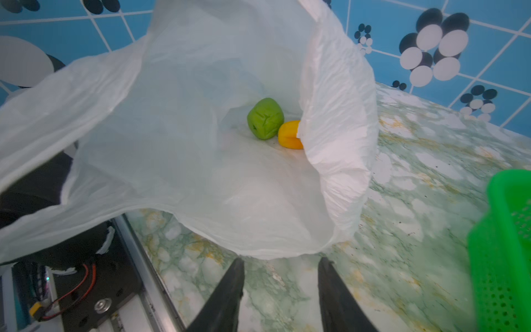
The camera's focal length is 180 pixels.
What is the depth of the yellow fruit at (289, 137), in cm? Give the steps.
Actual span ≈ 5.0 cm
Opposite edges: (288, 122), (291, 148)
Apparent span = sqrt((291 - 288)^2 + (148 - 122)^2) = 26 px
Distance from the camera = focal length * actual span / apparent span = 180 * 5.0 / 26 = 34.6 cm
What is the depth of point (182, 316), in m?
0.212
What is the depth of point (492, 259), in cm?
20.6
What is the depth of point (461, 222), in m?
0.293
